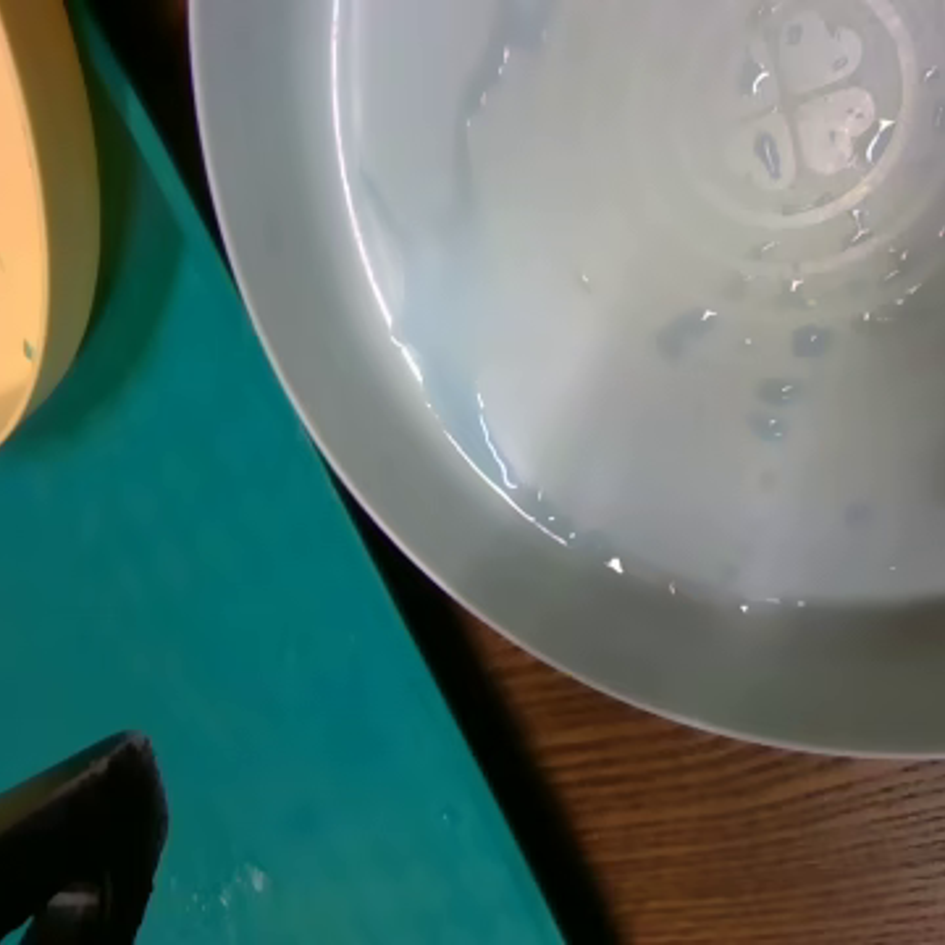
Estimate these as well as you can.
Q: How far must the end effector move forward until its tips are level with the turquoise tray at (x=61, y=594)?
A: 5.0 inches
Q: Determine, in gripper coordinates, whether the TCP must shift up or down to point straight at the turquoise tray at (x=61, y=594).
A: down
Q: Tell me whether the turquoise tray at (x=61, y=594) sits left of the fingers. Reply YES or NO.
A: YES
